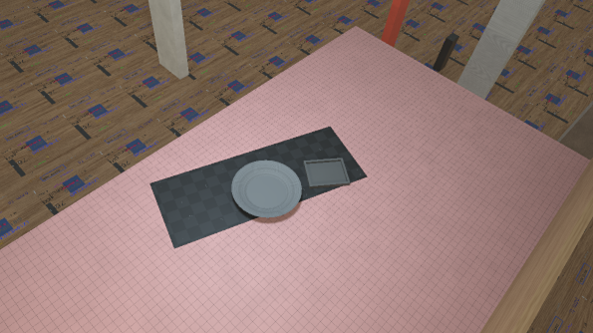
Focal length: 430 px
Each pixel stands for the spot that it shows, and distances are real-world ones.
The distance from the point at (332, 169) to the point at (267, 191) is 20.6 centimeters.
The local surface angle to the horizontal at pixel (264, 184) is 0°.
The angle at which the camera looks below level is 51°.
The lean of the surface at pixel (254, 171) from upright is 64°.
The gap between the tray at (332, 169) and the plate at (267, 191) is 2.8 centimeters.
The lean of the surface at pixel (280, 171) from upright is 63°.
